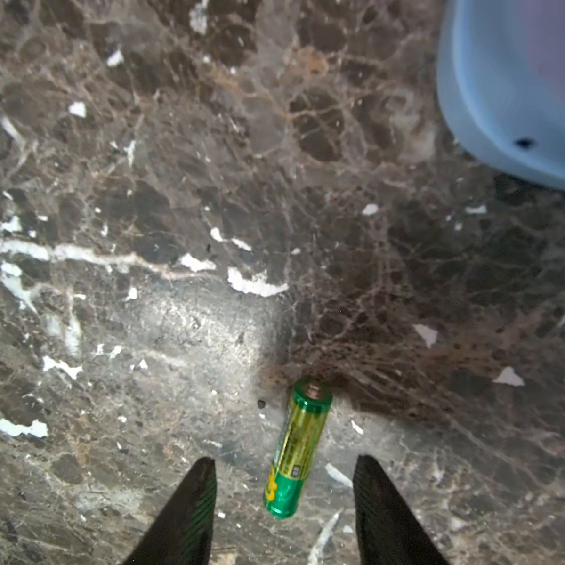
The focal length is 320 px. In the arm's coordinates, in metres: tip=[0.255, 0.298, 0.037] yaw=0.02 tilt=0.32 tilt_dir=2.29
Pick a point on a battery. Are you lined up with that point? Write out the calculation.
Battery: at (296, 447)
Spot straight below the gripper: (292, 441)
Gap right in the picture ≈ 0.002 m
Gap up in the picture ≈ -0.002 m
Picture right, in the arm's axes = (cos(yaw), sin(yaw)) = (cos(0.02), sin(0.02)) = (1.000, 0.020)
Picture up, in the arm's axes = (-sin(yaw), cos(yaw)) = (-0.020, 1.000)
Move = gap right × picture right + gap up × picture up = 0.002 × (1.000, 0.020) + (-0.002) × (-0.020, 1.000) = (0.002, -0.002) m
Goal = tip + move = (0.255, 0.298) + (0.002, -0.002) = (0.257, 0.296) m
Distance to move = √(0.002² + (-0.002)²) = 0.003 m
Lined up (within 0.02 m)? 0.003 < 0.02, so yes
